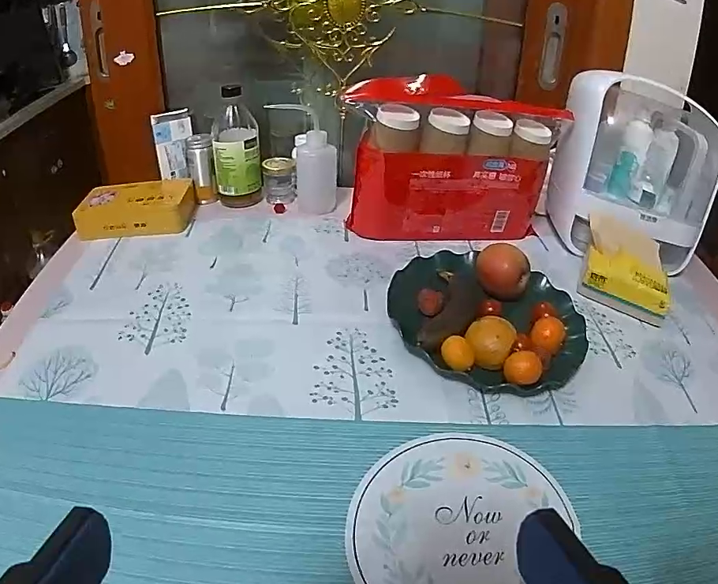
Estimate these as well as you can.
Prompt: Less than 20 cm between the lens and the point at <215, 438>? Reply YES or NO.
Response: NO

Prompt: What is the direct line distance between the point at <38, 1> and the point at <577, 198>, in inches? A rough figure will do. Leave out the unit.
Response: 95

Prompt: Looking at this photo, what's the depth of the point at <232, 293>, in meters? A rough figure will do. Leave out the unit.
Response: 0.59

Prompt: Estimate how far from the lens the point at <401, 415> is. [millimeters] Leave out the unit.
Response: 452

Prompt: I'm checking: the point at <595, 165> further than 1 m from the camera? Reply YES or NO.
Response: NO

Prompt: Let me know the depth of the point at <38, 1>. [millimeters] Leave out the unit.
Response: 1631

